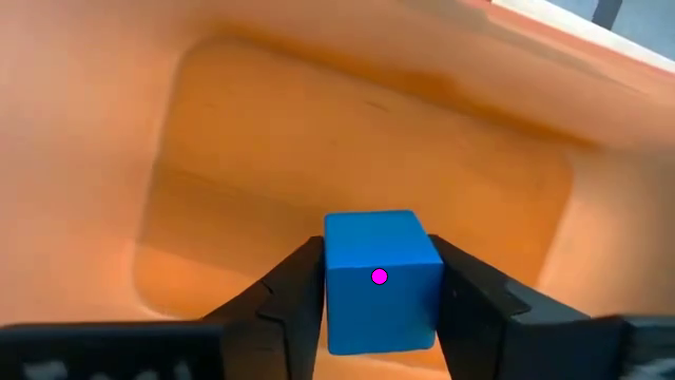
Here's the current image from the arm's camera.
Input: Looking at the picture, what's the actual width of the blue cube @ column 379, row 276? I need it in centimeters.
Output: 2.9
